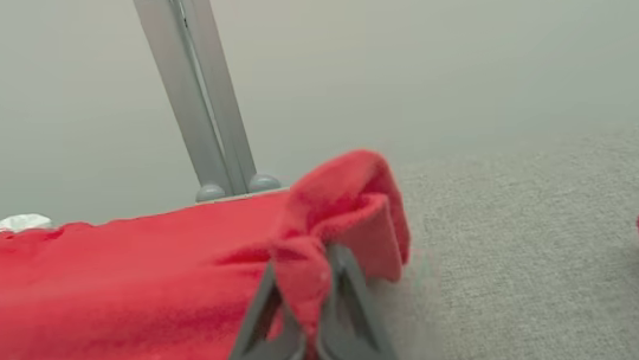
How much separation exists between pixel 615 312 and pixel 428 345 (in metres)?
0.076

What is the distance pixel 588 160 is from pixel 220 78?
1.381 ft

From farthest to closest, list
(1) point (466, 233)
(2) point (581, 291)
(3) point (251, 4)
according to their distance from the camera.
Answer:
(3) point (251, 4), (1) point (466, 233), (2) point (581, 291)

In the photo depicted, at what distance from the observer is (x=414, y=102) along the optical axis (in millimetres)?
677

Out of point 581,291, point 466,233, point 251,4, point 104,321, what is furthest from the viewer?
point 251,4

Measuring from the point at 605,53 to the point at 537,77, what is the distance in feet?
0.239

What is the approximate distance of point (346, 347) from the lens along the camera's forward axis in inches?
3.08

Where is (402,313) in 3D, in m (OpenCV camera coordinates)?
(0.037, 0.059, 0.259)

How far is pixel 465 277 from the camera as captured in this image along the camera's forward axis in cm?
27.4

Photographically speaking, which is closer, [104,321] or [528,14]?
[104,321]

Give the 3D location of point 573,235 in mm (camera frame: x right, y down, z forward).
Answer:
(123, 27, 289)

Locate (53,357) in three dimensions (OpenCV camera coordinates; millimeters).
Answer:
(-49, 33, 104)

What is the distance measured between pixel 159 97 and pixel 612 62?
1.657ft

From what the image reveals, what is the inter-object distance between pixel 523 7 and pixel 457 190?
36.0 centimetres

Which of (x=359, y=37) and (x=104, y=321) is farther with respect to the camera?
(x=359, y=37)

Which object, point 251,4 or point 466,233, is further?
point 251,4

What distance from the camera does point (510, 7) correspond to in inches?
24.89

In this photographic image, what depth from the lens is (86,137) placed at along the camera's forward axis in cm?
69.2

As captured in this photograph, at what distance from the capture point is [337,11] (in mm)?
631

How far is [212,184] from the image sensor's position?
72.4 cm

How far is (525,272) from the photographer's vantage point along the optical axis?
10.61 inches

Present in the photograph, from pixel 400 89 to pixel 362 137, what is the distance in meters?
0.070

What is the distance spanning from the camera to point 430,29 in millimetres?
641
